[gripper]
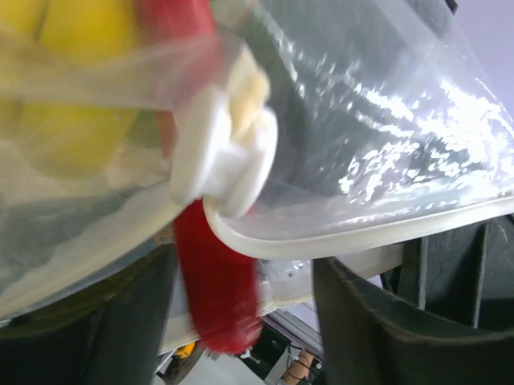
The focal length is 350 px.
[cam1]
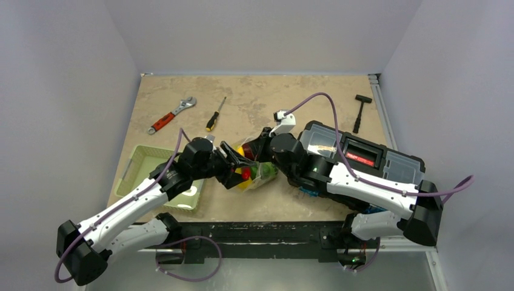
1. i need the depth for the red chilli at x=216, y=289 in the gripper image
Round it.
12 cm
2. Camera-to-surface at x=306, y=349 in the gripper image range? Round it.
80 cm
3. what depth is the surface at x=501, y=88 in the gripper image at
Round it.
60 cm
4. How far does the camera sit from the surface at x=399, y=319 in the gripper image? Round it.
7 cm
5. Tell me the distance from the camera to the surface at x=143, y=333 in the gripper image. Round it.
10 cm
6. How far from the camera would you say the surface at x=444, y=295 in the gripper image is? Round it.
14 cm
